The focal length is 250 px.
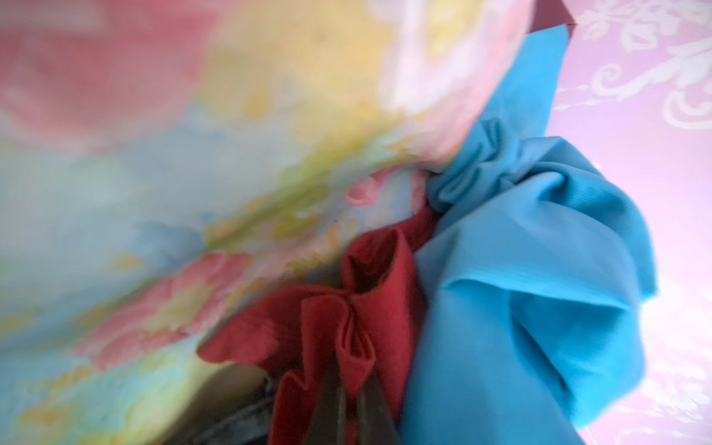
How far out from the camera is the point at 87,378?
6.6 cm

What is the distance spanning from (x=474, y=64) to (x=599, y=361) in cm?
11.9

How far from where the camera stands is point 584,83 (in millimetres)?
245

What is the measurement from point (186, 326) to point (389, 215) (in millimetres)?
98

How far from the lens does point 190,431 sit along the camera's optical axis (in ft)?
0.326

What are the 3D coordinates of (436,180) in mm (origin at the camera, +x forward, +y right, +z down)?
(147, 47, -23)

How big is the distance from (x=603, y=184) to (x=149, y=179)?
0.664 ft

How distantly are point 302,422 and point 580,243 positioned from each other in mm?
128

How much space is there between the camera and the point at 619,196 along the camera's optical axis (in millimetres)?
139

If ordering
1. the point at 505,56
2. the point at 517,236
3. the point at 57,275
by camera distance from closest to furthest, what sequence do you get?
the point at 57,275 < the point at 505,56 < the point at 517,236

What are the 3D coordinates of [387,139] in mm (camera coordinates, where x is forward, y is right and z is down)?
(70, 9, -22)

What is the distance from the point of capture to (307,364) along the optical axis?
91mm

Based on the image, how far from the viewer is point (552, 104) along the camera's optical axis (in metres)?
0.251

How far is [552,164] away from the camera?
0.158 metres

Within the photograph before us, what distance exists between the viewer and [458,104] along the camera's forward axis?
76mm

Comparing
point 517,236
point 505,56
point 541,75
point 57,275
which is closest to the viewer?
point 57,275

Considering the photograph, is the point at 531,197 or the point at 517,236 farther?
the point at 531,197

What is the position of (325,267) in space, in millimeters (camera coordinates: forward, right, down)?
(122, -15, 20)

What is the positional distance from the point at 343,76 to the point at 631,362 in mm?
150

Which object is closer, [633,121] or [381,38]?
[381,38]

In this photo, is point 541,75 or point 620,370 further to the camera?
point 541,75

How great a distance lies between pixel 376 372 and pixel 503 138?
11.8 cm

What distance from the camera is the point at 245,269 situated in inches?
3.67
